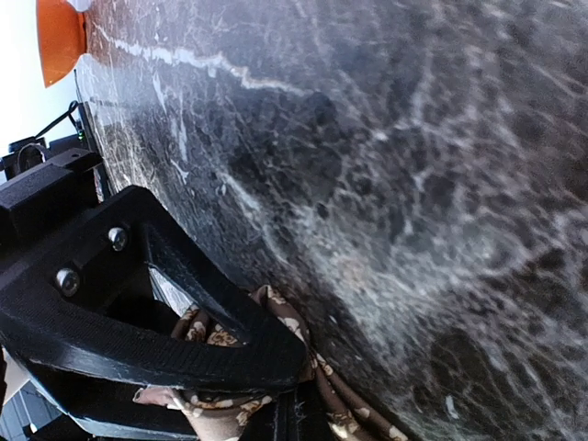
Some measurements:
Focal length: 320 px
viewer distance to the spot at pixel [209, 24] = 7.2 centimetres
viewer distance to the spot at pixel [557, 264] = 3.0 centimetres
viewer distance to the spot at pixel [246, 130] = 7.5 centimetres
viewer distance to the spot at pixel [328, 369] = 8.2 centimetres
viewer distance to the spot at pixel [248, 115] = 7.3 centimetres
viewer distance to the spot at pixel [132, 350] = 6.2 centimetres
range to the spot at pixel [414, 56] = 3.7 centimetres
